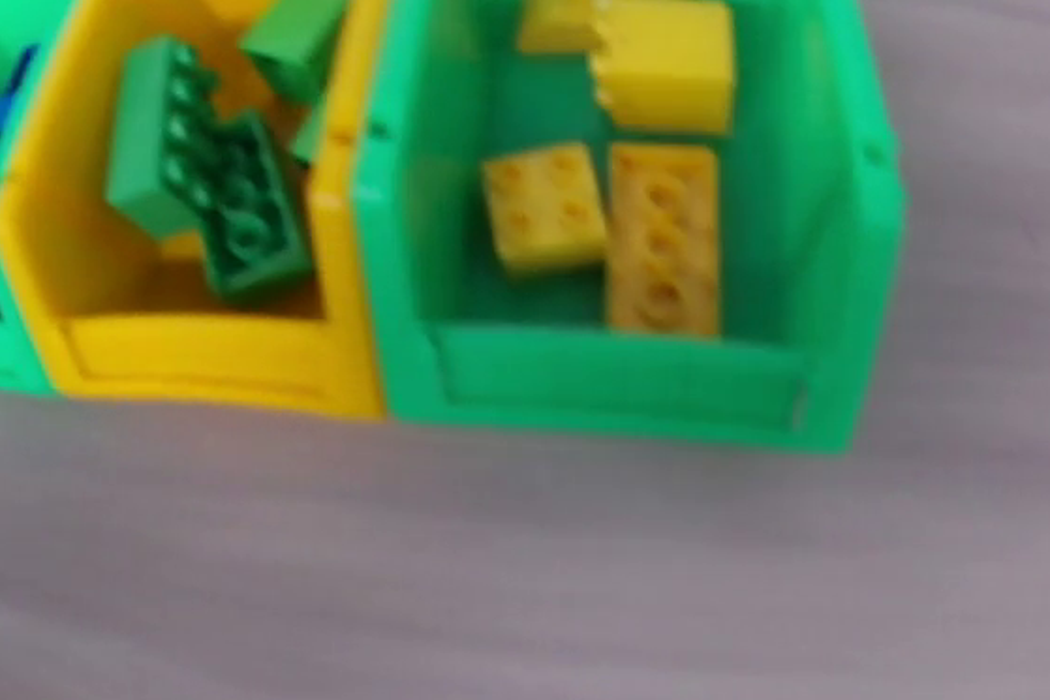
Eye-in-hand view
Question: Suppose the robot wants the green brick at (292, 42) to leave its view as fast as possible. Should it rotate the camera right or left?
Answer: right

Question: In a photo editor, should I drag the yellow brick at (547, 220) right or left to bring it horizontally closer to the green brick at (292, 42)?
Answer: left

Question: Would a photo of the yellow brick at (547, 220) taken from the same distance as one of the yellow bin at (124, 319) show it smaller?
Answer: yes

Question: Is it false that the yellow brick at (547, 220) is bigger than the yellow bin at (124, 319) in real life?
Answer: yes

